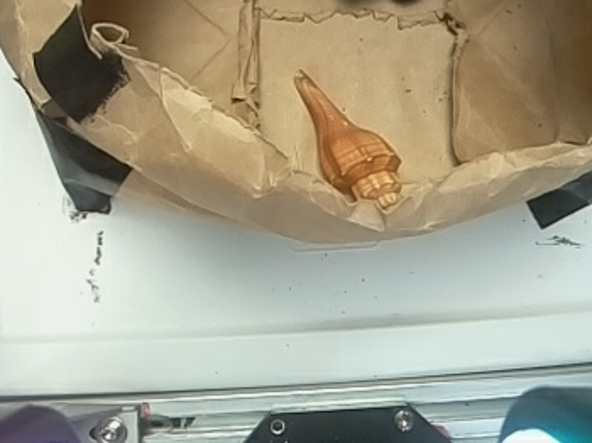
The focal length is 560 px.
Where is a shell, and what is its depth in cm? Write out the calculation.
Pixel: (361, 164)
Endpoints: (321, 168), (356, 127)
Apparent size = sqrt((356 - 321)^2 + (168 - 127)^2) = 54 px
Actual size: about 2.6 cm
Depth = focal length * actual size / apparent size = 560 * 2.6 / 54 = 27.0 cm
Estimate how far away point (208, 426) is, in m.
0.280
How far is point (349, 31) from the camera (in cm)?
29.2
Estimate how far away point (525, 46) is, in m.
0.287
